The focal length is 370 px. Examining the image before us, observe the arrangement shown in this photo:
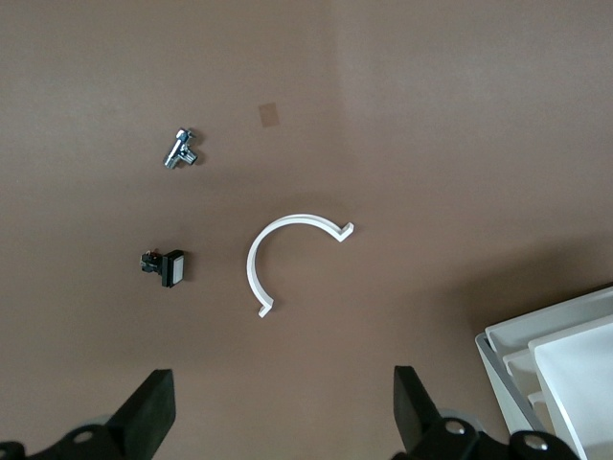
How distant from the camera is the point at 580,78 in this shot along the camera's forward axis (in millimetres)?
470

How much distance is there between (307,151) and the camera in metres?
0.517

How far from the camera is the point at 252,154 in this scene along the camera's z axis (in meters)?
0.523

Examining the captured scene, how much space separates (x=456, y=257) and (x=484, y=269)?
47 mm

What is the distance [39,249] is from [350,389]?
0.553 m

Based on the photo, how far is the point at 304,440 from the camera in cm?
66.0

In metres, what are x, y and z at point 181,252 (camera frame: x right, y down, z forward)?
(-0.196, 0.028, 0.567)

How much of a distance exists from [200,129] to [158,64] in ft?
0.325

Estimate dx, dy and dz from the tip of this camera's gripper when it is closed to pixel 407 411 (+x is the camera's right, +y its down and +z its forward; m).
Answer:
(0.044, -0.001, -0.038)

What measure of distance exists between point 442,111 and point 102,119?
47.1 cm

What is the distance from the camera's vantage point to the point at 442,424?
106 mm

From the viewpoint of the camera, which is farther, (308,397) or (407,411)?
(308,397)

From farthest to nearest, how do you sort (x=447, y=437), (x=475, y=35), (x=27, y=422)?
(x=27, y=422), (x=475, y=35), (x=447, y=437)

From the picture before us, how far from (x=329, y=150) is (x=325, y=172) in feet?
0.098

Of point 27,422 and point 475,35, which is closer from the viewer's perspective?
point 475,35

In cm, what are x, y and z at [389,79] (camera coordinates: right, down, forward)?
(10.5, -20.3, 48.4)

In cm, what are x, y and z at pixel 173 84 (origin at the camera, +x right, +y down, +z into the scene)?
(-18.4, -20.3, 50.2)

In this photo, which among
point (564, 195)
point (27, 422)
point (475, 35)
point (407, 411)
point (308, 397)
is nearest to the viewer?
point (407, 411)

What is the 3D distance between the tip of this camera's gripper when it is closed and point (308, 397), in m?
0.517

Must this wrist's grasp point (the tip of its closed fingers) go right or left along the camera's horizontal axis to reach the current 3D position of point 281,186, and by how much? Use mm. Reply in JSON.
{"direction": "left", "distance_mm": 30}

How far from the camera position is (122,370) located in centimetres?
64.1

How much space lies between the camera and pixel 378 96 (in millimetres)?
491

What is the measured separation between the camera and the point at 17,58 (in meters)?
0.504

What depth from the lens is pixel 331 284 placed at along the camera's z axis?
1.875 feet

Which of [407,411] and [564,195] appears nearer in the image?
[407,411]

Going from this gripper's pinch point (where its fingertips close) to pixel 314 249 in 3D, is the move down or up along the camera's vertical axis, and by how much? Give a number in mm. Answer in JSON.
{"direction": "up", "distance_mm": 39}

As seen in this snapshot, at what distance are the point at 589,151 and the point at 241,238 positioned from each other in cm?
49.6
